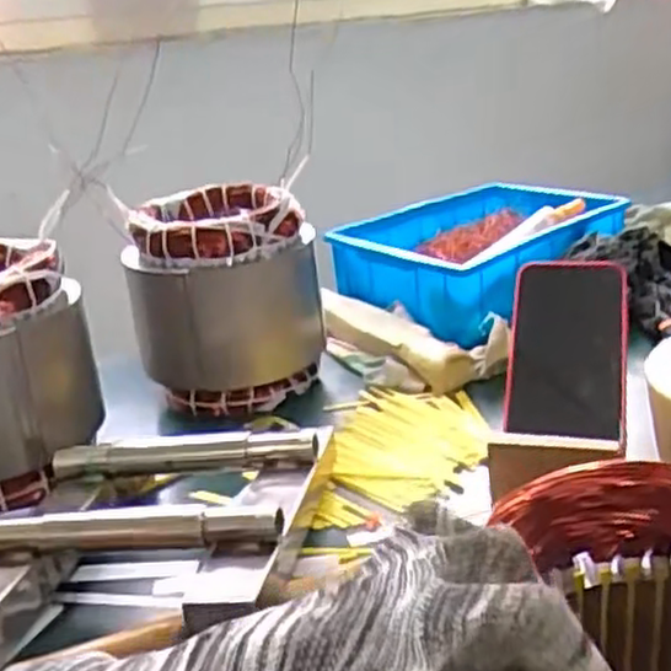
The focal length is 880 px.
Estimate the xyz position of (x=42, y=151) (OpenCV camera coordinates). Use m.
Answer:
(-0.329, -0.208, 1.023)

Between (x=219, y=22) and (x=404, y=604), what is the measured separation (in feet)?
4.117

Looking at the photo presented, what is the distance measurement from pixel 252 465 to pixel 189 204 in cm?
29.8

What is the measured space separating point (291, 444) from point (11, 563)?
0.172 metres

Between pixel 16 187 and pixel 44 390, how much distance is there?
461 mm

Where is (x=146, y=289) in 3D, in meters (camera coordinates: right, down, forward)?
(-0.143, -0.035, 0.685)

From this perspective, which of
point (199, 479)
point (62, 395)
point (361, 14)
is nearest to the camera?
point (199, 479)

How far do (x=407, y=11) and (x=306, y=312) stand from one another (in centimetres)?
87.8

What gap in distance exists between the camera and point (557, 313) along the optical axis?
2.203 ft

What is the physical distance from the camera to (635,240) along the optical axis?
836 millimetres

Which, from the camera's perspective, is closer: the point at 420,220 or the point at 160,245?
the point at 160,245

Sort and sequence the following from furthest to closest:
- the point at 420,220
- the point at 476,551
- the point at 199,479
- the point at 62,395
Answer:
the point at 420,220, the point at 62,395, the point at 199,479, the point at 476,551

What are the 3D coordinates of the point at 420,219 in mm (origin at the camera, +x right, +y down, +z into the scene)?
(96, -129, 969)

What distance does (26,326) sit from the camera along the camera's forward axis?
603 millimetres

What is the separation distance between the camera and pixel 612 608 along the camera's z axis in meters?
0.282

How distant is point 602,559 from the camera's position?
0.930 ft

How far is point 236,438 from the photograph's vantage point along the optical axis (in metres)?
0.573

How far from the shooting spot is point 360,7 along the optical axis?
143.6cm

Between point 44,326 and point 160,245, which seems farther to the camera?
point 160,245

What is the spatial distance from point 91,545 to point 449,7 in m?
1.290

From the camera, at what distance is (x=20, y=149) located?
3.364 feet

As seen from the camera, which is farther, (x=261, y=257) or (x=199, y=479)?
(x=261, y=257)

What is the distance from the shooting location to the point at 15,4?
1.161 metres
